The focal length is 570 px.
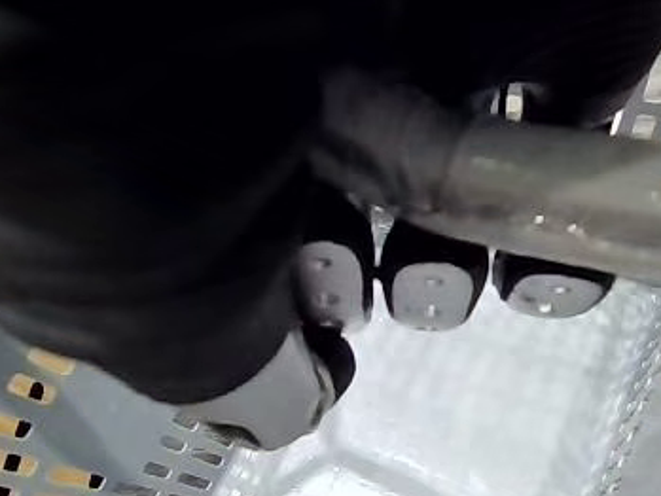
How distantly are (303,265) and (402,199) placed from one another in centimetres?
1.9

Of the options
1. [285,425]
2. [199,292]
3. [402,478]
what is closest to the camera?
[199,292]

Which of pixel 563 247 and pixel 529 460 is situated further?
pixel 529 460

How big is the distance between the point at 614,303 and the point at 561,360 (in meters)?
0.05

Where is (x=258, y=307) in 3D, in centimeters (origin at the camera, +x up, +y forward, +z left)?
(-0.8, 7.2, 0.9)

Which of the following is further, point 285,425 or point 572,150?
point 285,425

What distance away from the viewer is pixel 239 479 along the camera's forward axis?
0.36 meters

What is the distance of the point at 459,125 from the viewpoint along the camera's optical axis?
2.87 inches

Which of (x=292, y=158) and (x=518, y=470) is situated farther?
(x=518, y=470)

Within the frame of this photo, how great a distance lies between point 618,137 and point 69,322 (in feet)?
0.21

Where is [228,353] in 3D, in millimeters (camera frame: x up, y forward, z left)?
(-14, 74, 13)

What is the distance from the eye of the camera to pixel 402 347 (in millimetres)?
408

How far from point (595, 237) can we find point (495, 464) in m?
0.33

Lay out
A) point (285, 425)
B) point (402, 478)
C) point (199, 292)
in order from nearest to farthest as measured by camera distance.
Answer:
1. point (199, 292)
2. point (285, 425)
3. point (402, 478)

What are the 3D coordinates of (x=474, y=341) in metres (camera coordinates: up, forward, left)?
(-0.065, 0.390, -0.100)

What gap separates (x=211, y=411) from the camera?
8.7cm

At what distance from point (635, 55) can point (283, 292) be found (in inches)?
2.02

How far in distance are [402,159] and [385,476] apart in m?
0.32

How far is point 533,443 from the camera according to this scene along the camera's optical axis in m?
0.35

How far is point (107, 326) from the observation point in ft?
0.21

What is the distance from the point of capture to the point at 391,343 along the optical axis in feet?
1.35

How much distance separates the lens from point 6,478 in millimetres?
236

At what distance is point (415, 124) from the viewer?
7.2cm
